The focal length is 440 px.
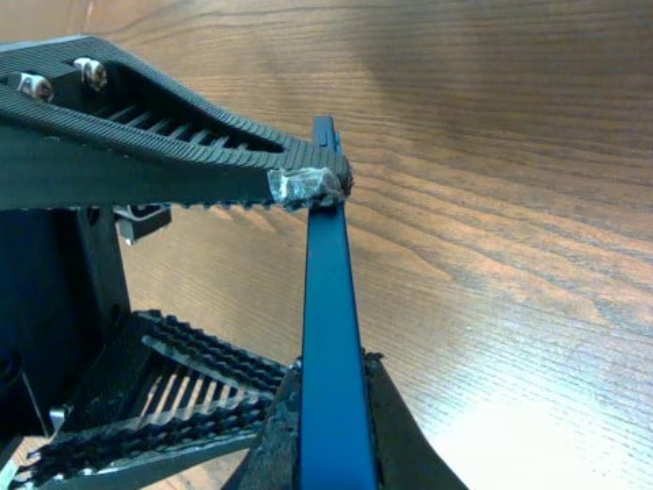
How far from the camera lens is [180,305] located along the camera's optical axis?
0.450 metres

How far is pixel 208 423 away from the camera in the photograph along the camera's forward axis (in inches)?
4.98

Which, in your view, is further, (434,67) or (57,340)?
(434,67)

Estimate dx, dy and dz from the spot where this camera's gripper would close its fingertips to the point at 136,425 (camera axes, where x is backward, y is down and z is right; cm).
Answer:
(-3.0, 1.7, -5.3)

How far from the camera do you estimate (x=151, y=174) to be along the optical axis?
0.082 metres

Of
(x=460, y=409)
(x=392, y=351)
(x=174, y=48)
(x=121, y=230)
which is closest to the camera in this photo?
(x=121, y=230)

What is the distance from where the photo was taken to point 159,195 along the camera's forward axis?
84mm

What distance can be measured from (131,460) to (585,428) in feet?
0.724

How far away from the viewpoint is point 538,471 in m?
0.240

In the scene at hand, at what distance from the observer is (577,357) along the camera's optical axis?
23.5cm

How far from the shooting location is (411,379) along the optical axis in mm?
290

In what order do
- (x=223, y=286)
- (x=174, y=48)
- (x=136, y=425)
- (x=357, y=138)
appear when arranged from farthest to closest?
1. (x=174, y=48)
2. (x=223, y=286)
3. (x=357, y=138)
4. (x=136, y=425)

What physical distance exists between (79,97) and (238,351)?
92mm

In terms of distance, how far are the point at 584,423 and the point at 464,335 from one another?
0.075 meters

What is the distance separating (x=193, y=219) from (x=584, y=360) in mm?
360

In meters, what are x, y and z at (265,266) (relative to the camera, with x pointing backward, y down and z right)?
(-0.382, 0.018, -0.052)

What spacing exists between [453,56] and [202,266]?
29.1 centimetres

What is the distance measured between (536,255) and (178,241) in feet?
1.136

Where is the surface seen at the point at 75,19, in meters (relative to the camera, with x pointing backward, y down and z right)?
(-0.676, -0.352, -0.392)

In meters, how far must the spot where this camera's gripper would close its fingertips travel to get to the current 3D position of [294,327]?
0.262

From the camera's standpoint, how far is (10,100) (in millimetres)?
73

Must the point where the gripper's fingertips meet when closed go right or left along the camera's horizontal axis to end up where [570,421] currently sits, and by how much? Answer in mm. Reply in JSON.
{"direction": "right", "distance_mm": 130}

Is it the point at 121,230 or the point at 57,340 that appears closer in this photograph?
the point at 57,340

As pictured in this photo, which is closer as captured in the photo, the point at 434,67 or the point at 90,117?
the point at 90,117

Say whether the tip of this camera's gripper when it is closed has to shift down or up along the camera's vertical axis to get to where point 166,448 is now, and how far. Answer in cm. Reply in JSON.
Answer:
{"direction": "down", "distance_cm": 2.2}

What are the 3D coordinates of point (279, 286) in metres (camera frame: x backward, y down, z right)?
(-0.370, 0.035, -0.039)

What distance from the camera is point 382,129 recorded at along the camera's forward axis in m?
0.326
